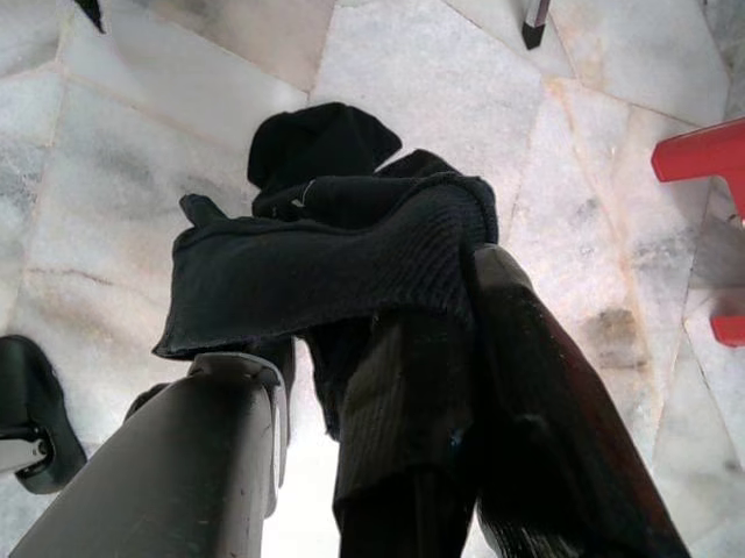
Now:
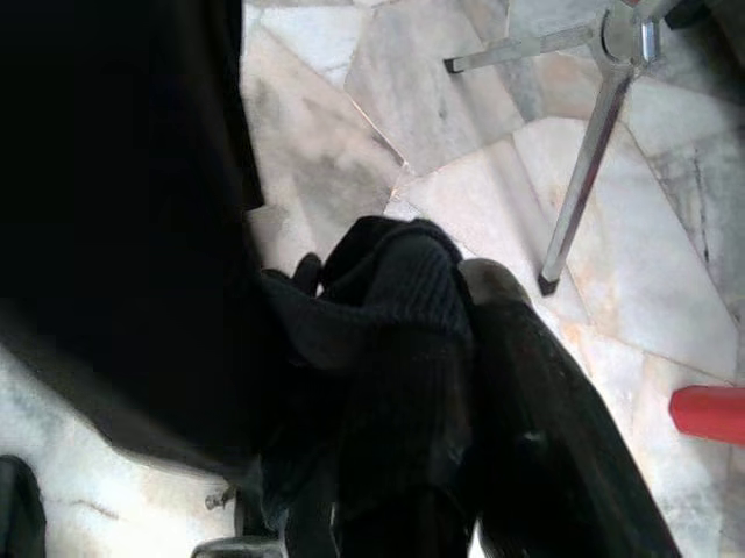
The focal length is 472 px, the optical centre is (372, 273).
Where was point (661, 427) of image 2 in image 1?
[643, 177]
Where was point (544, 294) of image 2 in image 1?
[528, 48]
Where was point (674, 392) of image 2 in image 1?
[658, 143]
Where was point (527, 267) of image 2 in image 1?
[511, 21]
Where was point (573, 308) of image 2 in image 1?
[557, 61]
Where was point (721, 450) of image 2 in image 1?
[698, 197]
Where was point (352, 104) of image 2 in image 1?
out of view
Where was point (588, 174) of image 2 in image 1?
out of view
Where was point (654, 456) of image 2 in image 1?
[636, 209]
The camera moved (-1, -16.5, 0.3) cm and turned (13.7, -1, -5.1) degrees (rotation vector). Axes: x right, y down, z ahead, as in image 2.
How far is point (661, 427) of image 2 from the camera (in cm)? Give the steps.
In image 1: (643, 177)
Lens distortion: small
Corrected for the turn = (643, 177) rotated by (-13.7, 1, 5.1) degrees = (653, 315)
Disparity in y = 315 - 427 = -112 px
Pixels from centre = 315 - 273 = 42 px
Depth = (focal length · move down - pixels from centre · move ahead) / disparity = (472 · (-16.5) - 42 · 0.3) / (-112) = (-7788 - 12.6) / (-112) = -7800.6 / (-112) = 69.6 cm
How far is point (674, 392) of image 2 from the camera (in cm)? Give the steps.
In image 1: (658, 143)
Lens distortion: small
Corrected for the turn = (658, 143) rotated by (-13.7, 1, 5.1) degrees = (666, 284)
Disparity in y = 284 - 392 = -108 px
Pixels from centre = 284 - 273 = 11 px
Depth = (focal length · move down - pixels from centre · move ahead) / disparity = (472 · (-16.5) - 11 · 0.3) / (-108) = (-7788 - 3.3) / (-108) = -7791.3 / (-108) = 72.1 cm
